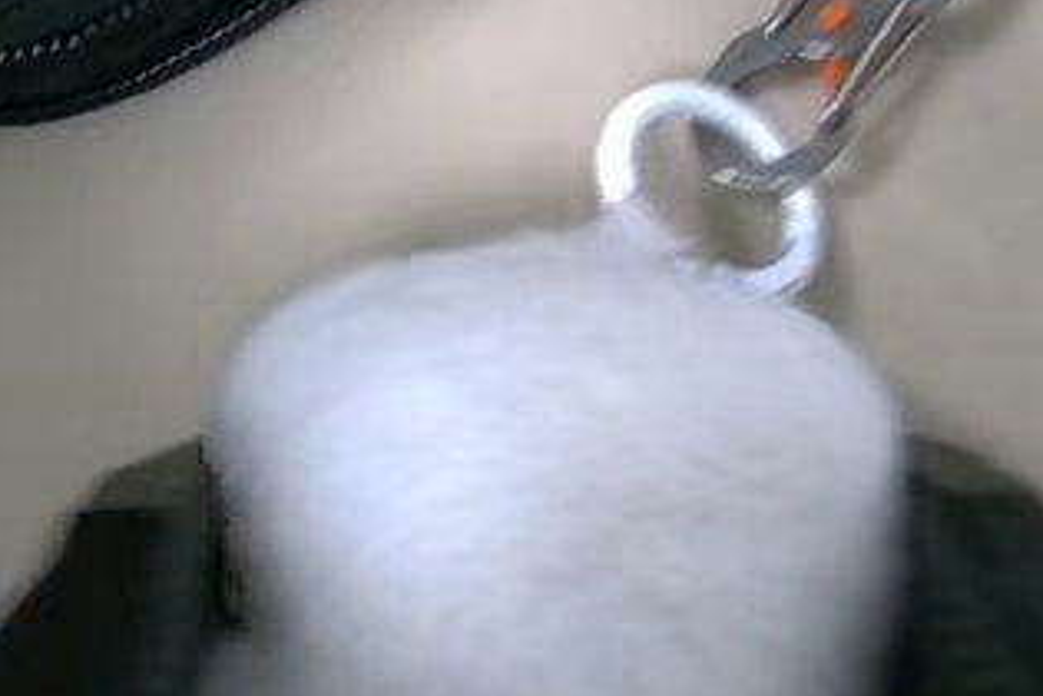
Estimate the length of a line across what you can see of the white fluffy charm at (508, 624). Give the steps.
Real size ~ 4.1 cm
Edge pixels: (234, 638), (889, 606)
Size in the image = sqrt((889 - 234)**2 + (638 - 606)**2) = 656 px
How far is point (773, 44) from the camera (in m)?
0.11
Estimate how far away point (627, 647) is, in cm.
7.5
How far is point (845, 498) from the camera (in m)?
0.08
